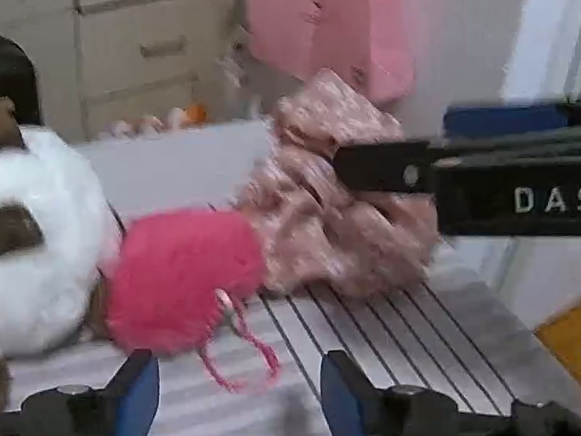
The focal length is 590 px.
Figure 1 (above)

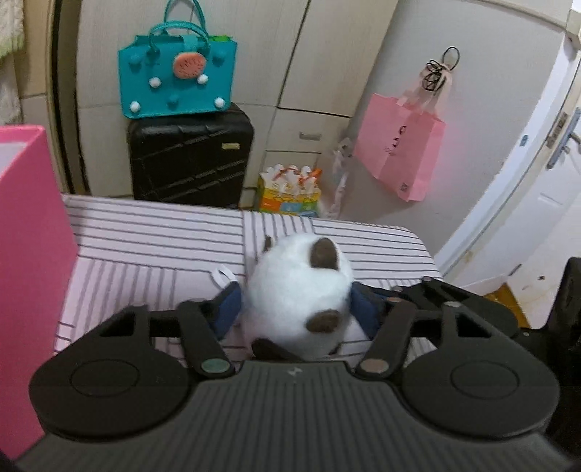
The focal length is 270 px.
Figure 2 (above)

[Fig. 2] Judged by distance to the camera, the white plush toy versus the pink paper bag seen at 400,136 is closer.
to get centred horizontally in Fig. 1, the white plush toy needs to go right.
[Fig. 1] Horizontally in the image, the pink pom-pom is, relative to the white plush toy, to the right.
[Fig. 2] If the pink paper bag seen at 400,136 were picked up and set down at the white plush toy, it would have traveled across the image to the left.
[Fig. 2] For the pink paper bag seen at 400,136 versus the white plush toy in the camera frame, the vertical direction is up.
